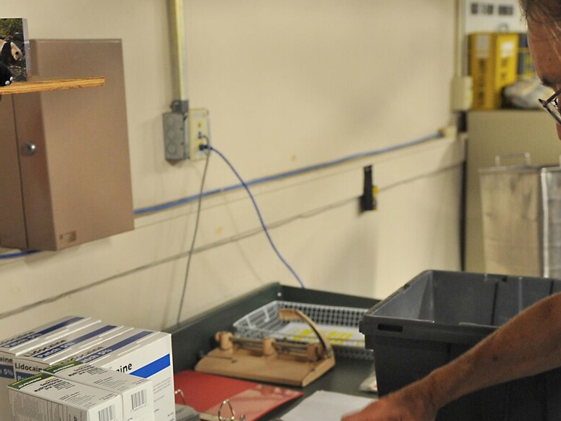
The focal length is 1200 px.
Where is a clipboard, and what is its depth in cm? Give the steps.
Pixel: (229, 400)
Edge pixels: (174, 394), (301, 394)
Size in pixels = 301 - 174 = 127 px
Physical size ≈ 25.3 cm
Depth = focal length * physical size / size in pixels = 1200 * 25.3 / 127 = 239.1 cm
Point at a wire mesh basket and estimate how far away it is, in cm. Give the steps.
Pixel: (299, 331)
Edge pixels: (235, 321), (364, 336)
Size in pixels = sqrt((364 - 235)^2 + (336 - 321)^2) = 130 px
Physical size ≈ 30.0 cm
Depth = focal length * physical size / size in pixels = 1200 * 30.0 / 130 = 276.9 cm
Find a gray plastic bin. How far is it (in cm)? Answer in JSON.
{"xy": [492, 410], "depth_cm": 195.1}
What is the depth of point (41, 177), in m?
2.109
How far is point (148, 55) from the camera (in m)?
2.523
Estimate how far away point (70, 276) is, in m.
2.347
